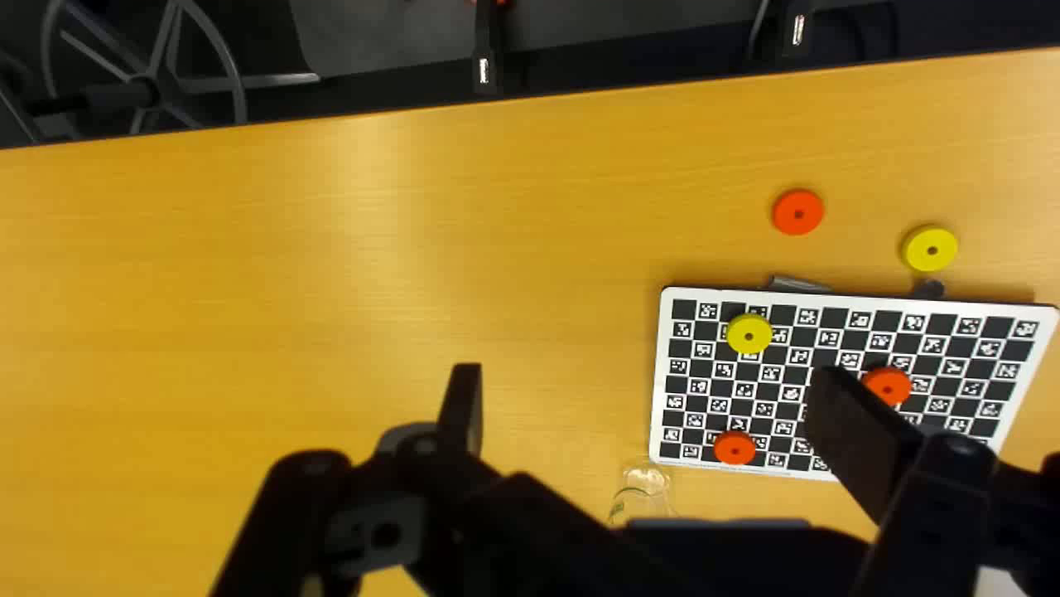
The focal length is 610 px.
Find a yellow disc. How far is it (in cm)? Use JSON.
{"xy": [749, 337], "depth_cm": 52.5}
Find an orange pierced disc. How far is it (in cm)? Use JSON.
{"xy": [884, 380], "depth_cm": 51.6}
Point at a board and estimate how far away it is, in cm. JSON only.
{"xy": [966, 347], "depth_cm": 49.4}
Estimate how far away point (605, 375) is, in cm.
58.9
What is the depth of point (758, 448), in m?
0.583
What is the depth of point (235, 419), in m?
0.710
